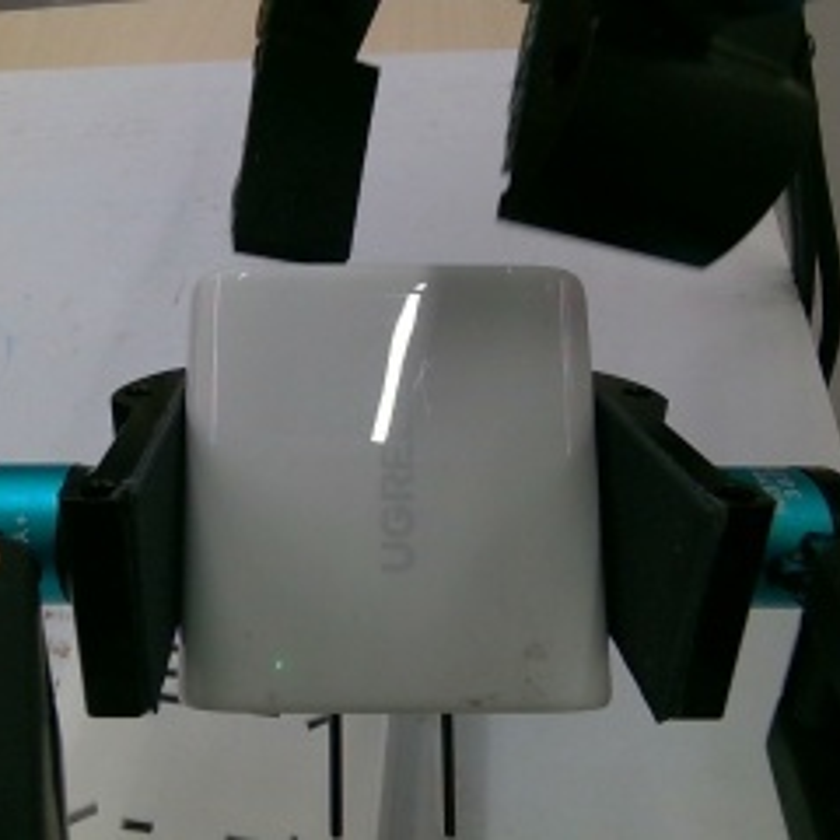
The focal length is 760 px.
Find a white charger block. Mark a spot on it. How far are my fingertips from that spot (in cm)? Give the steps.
Where the fingertips would meet: pixel (376, 470), depth ≈ 11.4 cm
White charger block: pixel (390, 582), depth ≈ 7.3 cm
Forward = object depth - fingertip depth = 7.3 - 11.4 = -4.1 cm
Right of the fingertips ≈ -0.2 cm
Down from the fingertips ≈ 0.8 cm
Distance = sqrt(forward^2 + right^2 + down^2) = sqrt((-4.1)^2 + (-0.2)^2 + 0.8^2) = 4.2 cm
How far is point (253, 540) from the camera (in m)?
0.07
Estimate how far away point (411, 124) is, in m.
0.36
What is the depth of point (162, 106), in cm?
40.5
